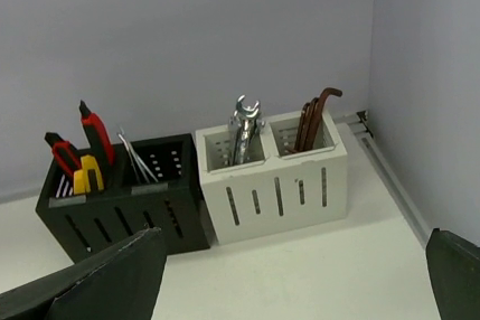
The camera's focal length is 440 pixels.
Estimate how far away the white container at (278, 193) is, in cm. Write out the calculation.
Actual size ≈ 18.4 cm
Opposite edges: (202, 188), (346, 160)
Size in pixels = √((346 - 202)² + (188 - 160)²) = 147 px
Depth = focal length × actual size / size in pixels = 440 × 18.4 / 147 = 55.1 cm
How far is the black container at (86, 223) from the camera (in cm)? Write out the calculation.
Actual size ≈ 19.1 cm
Opposite edges: (38, 214), (199, 191)
Size in pixels = √((199 - 38)² + (214 - 191)²) = 163 px
Depth = focal length × actual size / size in pixels = 440 × 19.1 / 163 = 51.6 cm
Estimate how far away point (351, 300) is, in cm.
55.1
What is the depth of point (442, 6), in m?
0.520
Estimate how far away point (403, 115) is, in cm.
69.2
